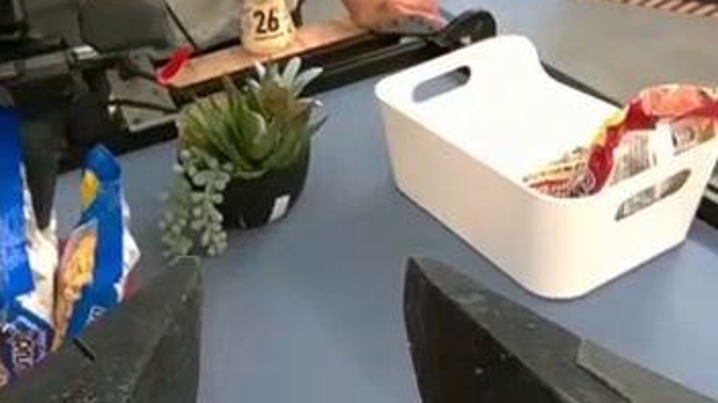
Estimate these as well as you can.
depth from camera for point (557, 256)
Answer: It's about 400mm away.
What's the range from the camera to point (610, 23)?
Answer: About 2648mm from the camera.
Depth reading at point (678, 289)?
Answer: 426mm, roughly.
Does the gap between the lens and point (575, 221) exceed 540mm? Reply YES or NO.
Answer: NO
